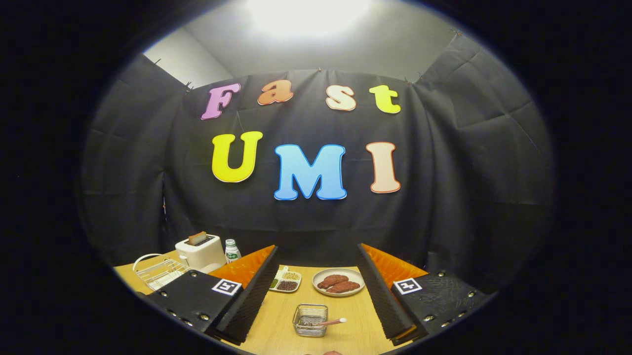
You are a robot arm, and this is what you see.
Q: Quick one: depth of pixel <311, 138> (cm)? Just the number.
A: 77.8
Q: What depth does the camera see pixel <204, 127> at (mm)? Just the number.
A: 752
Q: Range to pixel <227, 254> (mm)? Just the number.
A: 452
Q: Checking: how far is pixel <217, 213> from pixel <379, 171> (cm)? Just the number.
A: 87.8
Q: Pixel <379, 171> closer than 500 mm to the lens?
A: no
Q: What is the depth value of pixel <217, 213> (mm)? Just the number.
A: 718
